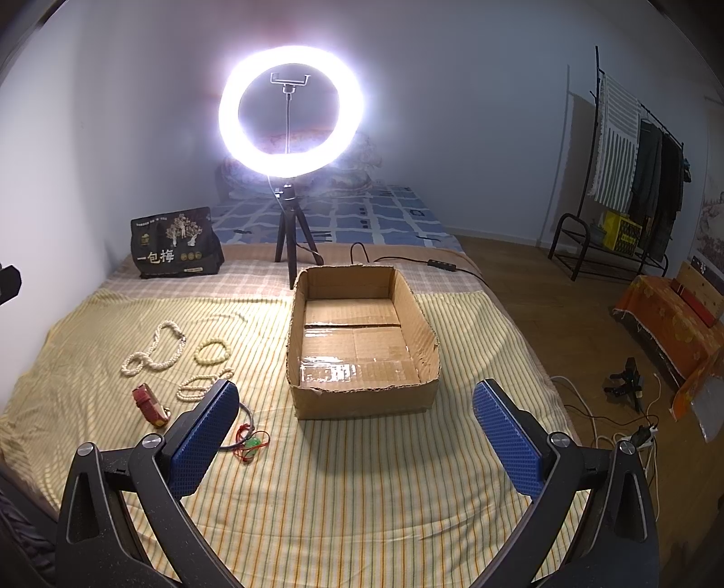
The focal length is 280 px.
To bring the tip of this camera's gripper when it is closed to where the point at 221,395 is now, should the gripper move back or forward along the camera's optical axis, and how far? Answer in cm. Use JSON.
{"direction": "back", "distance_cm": 3.8}

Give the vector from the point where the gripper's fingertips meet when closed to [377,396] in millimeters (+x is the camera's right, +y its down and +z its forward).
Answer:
(21, 62, 144)

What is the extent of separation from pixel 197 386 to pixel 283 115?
153.9cm

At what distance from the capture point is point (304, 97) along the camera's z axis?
1.263 metres

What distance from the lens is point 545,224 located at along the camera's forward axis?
1757 mm

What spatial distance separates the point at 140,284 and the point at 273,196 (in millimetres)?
832

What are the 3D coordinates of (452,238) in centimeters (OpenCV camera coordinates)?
(31.9, -20.7, 87.1)

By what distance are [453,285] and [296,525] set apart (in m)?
0.526

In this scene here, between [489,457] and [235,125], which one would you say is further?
[235,125]

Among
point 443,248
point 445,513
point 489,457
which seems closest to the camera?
point 445,513

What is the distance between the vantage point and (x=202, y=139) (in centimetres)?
93.5

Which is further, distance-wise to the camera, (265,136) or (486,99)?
(486,99)

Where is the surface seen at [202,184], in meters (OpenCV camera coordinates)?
(-0.680, -0.516, 1.025)

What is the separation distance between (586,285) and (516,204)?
2.537 feet

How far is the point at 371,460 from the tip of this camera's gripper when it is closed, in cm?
18.9

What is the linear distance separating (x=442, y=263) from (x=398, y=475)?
509mm

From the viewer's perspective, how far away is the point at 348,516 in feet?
0.679

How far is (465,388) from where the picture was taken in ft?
1.127

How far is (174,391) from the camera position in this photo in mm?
308

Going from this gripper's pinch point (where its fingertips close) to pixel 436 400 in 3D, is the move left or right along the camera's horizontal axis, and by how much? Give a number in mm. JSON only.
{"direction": "right", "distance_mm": 101}

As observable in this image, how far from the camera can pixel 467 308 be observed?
495mm

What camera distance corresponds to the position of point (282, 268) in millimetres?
607

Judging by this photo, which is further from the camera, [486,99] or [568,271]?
[568,271]

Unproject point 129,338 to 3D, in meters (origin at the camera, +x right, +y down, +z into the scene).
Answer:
(-0.406, 0.067, 0.373)

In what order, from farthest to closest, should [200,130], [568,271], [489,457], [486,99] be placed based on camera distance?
1. [568,271]
2. [486,99]
3. [200,130]
4. [489,457]

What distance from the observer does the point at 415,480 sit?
23.9cm

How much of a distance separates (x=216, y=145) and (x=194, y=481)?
1.428 meters
